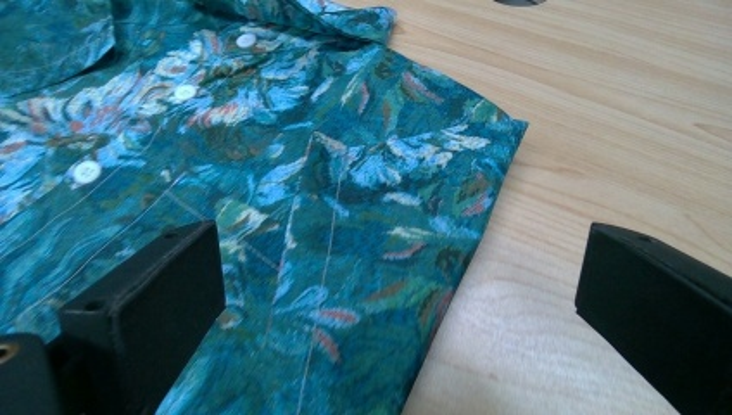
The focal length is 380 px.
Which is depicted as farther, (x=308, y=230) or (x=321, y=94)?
(x=321, y=94)

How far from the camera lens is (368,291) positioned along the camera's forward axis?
14.2 cm

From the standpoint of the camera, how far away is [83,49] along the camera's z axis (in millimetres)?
245

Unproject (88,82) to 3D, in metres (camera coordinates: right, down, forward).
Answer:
(-0.176, -0.080, 0.237)

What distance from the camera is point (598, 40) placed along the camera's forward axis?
234mm

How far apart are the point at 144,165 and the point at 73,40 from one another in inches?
5.29

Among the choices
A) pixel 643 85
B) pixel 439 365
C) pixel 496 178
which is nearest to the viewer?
pixel 439 365

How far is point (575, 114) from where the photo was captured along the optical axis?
19.9 cm

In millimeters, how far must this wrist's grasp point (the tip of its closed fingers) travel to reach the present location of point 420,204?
52

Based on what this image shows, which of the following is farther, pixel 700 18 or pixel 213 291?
pixel 700 18

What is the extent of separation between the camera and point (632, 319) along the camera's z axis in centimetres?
7.6

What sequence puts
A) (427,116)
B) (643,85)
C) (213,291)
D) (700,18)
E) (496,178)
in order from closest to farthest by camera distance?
(213,291), (496,178), (427,116), (643,85), (700,18)

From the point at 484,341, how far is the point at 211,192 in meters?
0.137

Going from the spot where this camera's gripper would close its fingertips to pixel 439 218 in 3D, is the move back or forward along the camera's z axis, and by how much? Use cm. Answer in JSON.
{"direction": "forward", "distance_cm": 4.2}

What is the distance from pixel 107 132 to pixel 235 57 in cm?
8.5

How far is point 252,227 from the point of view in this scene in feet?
0.539

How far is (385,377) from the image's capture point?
12.1cm

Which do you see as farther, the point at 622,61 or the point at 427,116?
the point at 622,61

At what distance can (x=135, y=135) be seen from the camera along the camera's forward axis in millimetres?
202

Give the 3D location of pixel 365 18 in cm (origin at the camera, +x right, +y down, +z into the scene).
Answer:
(0.0, -11.9, 23.5)

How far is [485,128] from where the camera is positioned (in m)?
0.170

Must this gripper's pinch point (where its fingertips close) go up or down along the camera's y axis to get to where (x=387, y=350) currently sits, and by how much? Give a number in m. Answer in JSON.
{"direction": "down", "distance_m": 0.042}

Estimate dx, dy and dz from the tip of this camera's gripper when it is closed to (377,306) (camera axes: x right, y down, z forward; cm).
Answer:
(-0.4, 3.0, 2.4)

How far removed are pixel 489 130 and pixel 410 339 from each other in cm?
9.9

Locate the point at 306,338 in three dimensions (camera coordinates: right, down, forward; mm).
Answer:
(-21, 47, 135)

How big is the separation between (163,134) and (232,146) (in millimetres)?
38

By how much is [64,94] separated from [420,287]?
0.816 feet
